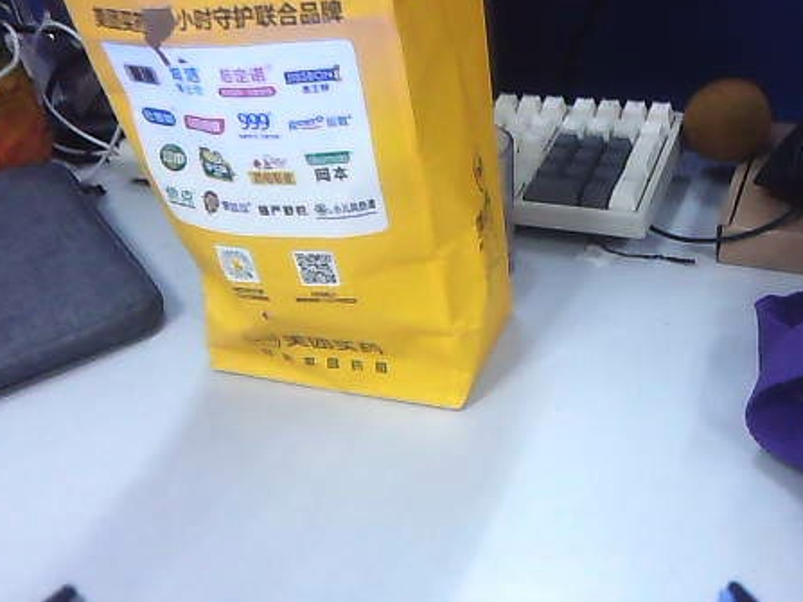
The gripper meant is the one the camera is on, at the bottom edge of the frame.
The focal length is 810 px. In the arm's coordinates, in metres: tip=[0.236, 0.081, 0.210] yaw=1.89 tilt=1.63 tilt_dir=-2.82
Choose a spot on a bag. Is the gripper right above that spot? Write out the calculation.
Bag: at (275, 8)
Where the gripper would land: below the image
Offset right in the image ≈ -0.072 m
Offset up in the image ≈ 0.250 m
Image right, in the arm's axes = (cos(yaw), sin(yaw)) = (cos(1.89), sin(1.89)) = (-0.314, 0.949)
Image up, in the arm's axes = (-sin(yaw), cos(yaw)) = (-0.949, -0.314)
Move = offset right · image right + offset up · image up = -0.072 · (-0.314, 0.949) + 0.250 · (-0.949, -0.314) = (-0.215, -0.147) m
New position = tip + move = (0.236, 0.081) + (-0.215, -0.147) = (0.021, -0.066) m
Length of the move = √((-0.215)² + (-0.147)²) = 0.260 m
Lined up (within 0.02 m)? 0.260 ≥ 0.02, so no
